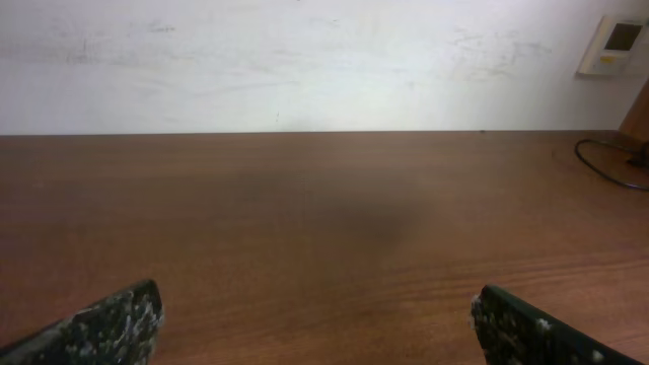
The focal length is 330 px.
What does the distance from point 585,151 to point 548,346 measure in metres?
0.842

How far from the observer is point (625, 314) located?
1.068 feet

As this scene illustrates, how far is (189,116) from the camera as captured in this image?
0.577 meters

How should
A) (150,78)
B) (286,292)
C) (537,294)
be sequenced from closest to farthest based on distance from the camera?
(286,292) → (537,294) → (150,78)

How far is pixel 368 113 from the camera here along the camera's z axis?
2.179ft

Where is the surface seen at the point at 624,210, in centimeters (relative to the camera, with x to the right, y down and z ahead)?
(46.5, 4.2, 50.7)

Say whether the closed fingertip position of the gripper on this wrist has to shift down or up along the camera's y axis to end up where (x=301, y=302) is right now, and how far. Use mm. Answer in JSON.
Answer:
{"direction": "down", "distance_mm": 75}

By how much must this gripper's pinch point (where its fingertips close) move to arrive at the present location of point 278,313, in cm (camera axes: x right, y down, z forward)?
(-4.0, 8.0, 19.1)

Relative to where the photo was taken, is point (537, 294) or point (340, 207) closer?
point (537, 294)

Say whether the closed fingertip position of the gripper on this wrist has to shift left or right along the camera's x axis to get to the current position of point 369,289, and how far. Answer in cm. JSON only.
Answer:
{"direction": "right", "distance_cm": 4.4}

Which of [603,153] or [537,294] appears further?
[603,153]

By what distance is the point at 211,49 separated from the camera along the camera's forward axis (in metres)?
0.532

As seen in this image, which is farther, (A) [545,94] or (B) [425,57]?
(A) [545,94]

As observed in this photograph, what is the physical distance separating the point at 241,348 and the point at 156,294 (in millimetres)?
191

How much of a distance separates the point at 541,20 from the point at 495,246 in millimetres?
534

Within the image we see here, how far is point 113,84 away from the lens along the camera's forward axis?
52.1 cm

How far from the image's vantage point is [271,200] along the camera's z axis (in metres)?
0.434

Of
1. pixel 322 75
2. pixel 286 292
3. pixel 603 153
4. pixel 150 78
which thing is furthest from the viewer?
pixel 603 153

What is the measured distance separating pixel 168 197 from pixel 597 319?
488 millimetres

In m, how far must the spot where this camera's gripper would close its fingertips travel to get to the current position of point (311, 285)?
0.232

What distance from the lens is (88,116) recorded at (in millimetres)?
535

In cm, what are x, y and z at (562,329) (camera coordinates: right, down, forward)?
(5.0, 3.1, 6.9)

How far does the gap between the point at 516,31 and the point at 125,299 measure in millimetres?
795

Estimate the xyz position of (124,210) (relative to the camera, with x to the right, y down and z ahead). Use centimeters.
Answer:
(-23.7, 3.2, 38.5)

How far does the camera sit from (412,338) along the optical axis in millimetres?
279

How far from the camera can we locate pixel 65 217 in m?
0.364

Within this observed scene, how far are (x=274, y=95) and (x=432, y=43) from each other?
0.316 m
